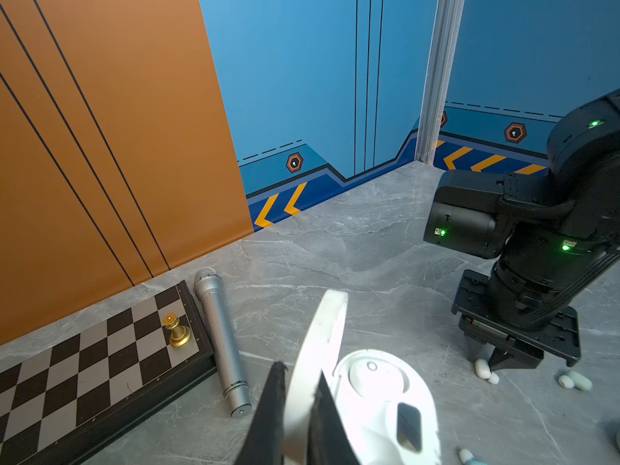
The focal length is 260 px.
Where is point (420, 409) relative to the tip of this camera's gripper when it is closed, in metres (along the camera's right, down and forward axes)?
(0.047, 0.013, 0.006)

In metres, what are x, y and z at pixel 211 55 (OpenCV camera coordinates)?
(-0.168, -0.281, 0.429)

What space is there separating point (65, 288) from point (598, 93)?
3.452 ft

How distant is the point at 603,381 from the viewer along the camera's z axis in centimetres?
32.4

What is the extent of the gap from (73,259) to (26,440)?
262mm

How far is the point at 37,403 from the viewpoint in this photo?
0.304 m

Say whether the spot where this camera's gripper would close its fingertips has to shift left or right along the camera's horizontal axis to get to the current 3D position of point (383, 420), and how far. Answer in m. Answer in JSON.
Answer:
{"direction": "right", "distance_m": 0.032}

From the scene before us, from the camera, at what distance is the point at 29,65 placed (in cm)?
31.9

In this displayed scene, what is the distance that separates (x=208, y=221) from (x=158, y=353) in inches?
10.86

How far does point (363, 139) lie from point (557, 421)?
60.2cm

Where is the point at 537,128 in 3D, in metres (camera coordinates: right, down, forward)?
(0.509, -0.220, 0.610)

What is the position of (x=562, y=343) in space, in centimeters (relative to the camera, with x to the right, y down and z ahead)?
(23.4, 9.6, 25.7)

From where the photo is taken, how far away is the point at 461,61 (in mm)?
684

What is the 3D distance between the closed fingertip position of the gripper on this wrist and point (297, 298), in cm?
35.5

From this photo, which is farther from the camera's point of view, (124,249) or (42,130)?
(124,249)

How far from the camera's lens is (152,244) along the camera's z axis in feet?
1.674

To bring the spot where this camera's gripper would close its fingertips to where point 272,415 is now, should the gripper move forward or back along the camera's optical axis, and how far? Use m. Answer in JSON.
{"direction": "back", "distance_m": 0.026}

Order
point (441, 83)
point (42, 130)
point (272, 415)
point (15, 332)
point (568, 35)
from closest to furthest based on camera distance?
1. point (272, 415)
2. point (42, 130)
3. point (15, 332)
4. point (568, 35)
5. point (441, 83)

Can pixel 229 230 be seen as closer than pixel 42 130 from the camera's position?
No

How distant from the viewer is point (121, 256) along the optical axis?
48.7 centimetres

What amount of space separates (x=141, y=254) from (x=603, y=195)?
24.52 inches

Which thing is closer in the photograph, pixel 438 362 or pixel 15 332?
pixel 438 362

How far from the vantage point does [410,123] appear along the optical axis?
2.570 feet

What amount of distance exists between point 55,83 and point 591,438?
75.0 centimetres

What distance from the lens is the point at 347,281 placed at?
468 millimetres

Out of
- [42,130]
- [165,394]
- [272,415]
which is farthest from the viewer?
[42,130]

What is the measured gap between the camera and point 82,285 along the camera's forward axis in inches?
18.46
